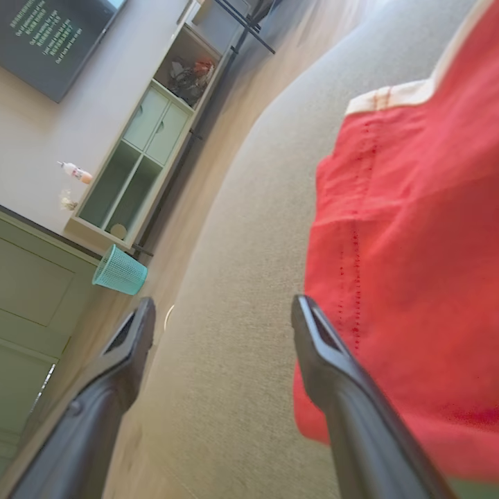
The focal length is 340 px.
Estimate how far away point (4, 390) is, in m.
2.806
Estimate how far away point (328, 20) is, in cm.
149.6
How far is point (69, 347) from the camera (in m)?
2.894
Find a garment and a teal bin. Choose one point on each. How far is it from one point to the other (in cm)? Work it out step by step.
Garment: pixel (482, 260), depth ~ 9.0 cm
Teal bin: pixel (122, 272), depth ~ 191.9 cm
Gap in the image plane ~ 60.3 cm
Depth gap = 191.9 - 9.0 = 182.9 cm
Distance = sqrt(gap in the image plane**2 + depth gap**2) = sqrt(60.3**2 + 182.9**2) = 192.6 cm
